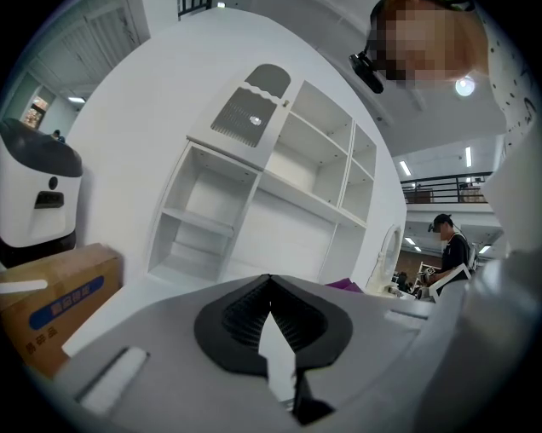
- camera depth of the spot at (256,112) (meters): 0.405
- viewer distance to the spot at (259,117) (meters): 0.410
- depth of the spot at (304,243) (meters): 0.810
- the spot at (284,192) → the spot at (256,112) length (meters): 0.361
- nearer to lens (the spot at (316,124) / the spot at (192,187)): spot at (192,187)
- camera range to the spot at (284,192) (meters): 0.597
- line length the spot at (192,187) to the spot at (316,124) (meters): 0.903
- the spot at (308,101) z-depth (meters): 0.609
